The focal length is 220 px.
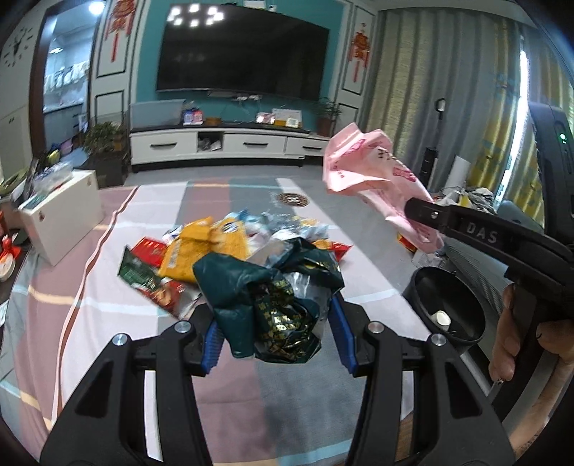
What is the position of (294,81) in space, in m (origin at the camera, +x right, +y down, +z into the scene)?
(0.165, -1.549, 1.909)

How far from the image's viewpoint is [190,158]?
1.759 m

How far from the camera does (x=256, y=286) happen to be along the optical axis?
0.086 m

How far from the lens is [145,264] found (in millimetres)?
274

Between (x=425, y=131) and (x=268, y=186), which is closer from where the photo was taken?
(x=268, y=186)

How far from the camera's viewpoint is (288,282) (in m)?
0.092

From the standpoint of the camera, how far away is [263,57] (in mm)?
1648

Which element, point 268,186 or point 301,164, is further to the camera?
point 301,164

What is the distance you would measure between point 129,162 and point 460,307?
2.229 metres

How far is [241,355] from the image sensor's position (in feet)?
0.279

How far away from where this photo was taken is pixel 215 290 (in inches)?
3.23

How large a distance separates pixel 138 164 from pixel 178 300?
74.10 inches

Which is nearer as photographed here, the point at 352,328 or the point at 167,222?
the point at 352,328

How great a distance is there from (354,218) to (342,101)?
166.9 centimetres

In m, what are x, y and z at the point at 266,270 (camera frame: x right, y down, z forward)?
(-0.005, 0.016, 0.089)

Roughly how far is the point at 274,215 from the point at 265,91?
1930 mm

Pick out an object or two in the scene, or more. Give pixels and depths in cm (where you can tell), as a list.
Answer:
- white box (60, 214)
- black bin (448, 307): 40.9 cm
- crumpled dark green bag (264, 298): 8.8 cm
- striped table (107, 294): 25.0 cm

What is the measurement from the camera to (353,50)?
73.00 inches
